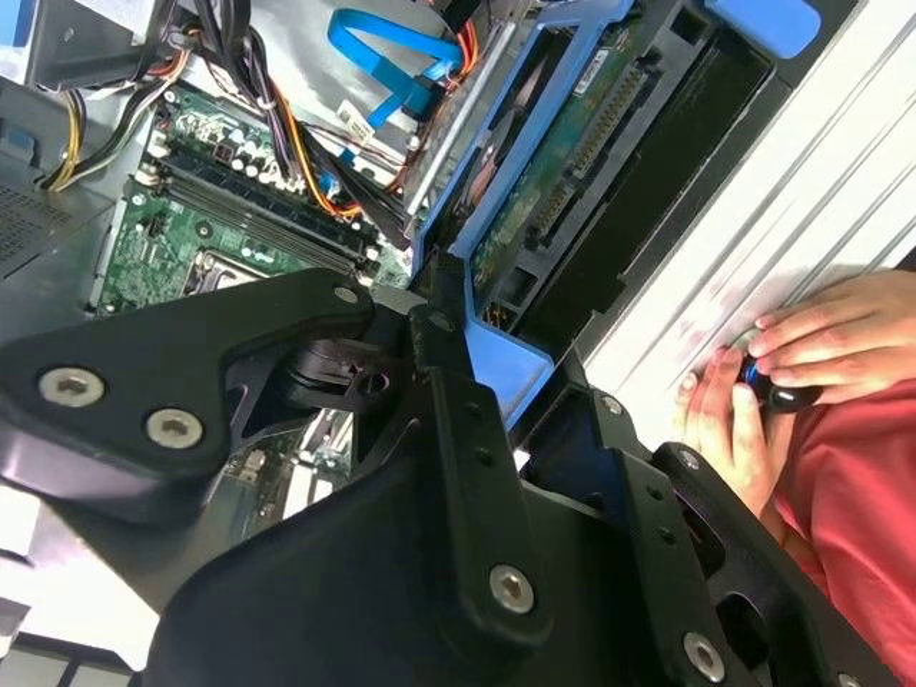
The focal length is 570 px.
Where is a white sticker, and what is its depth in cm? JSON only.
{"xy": [351, 118], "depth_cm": 32.6}
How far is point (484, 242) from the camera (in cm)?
15.8
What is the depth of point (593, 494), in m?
0.11
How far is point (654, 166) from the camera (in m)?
0.12
